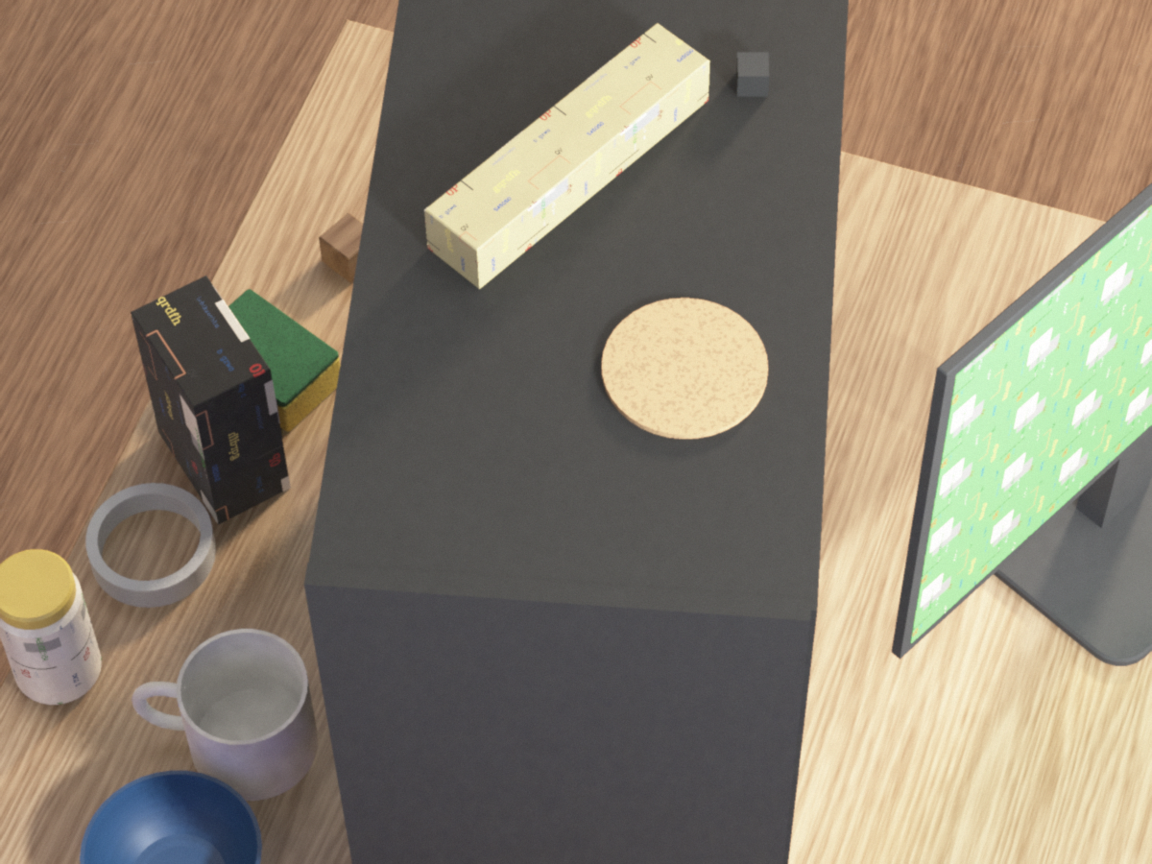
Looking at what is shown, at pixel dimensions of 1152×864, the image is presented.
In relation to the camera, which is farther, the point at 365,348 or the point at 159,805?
the point at 159,805

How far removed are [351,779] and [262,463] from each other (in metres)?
0.46

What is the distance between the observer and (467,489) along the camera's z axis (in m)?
1.63

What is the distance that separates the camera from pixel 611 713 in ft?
5.53

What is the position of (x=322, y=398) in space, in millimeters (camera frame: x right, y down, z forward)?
(-195, -25, 2279)

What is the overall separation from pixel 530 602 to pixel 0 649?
5.502ft

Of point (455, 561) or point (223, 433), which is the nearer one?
point (455, 561)

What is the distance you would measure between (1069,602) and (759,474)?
0.61m

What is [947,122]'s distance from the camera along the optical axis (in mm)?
3532

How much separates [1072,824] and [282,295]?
74.0 centimetres

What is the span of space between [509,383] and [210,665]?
520mm

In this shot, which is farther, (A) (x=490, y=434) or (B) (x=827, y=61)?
(B) (x=827, y=61)

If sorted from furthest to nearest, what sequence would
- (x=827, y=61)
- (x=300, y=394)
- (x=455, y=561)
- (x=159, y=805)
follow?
(x=300, y=394), (x=159, y=805), (x=827, y=61), (x=455, y=561)

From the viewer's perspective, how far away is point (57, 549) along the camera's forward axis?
10.564ft

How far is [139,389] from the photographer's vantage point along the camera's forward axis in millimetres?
3334

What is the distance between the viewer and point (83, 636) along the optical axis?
2.09m

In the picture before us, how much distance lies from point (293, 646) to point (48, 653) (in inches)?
7.34

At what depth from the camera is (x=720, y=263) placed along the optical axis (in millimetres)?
1708

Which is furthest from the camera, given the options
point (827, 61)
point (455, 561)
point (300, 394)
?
point (300, 394)

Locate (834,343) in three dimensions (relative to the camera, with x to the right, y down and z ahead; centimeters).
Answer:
(20.1, -6.9, 230.9)

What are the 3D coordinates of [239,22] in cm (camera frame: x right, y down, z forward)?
(-41.1, -50.0, 362.9)

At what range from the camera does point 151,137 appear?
3532 millimetres

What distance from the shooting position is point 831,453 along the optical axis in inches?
88.70
